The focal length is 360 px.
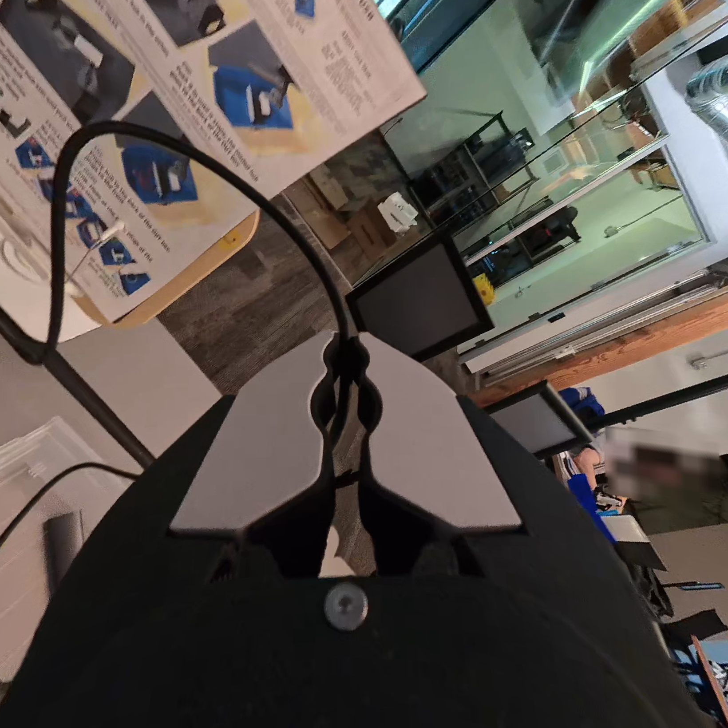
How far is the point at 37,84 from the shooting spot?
1.055 feet

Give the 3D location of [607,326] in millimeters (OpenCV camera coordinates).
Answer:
(2691, -421, 4066)

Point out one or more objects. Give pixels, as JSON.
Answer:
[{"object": "thin black cable", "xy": [183, 152]}]

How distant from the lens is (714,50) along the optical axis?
2315 mm

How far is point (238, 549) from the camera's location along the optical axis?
0.06 metres

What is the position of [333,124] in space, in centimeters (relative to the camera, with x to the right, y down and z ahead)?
(-3.3, -24.8, 36.4)

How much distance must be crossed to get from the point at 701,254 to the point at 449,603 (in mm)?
4359

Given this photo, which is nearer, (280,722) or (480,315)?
(280,722)

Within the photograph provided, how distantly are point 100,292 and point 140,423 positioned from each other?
0.21 metres

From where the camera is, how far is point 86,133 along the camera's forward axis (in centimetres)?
14.5

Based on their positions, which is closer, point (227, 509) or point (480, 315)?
point (227, 509)

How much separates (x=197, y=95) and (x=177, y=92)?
0.74 inches

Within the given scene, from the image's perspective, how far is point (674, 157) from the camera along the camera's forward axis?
2.89 meters

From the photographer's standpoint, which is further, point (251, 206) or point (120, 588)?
point (251, 206)

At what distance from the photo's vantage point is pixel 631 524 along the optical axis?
5.823 feet

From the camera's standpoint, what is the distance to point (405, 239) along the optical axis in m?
3.61

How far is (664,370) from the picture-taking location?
4.26 metres

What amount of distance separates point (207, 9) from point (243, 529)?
0.46m
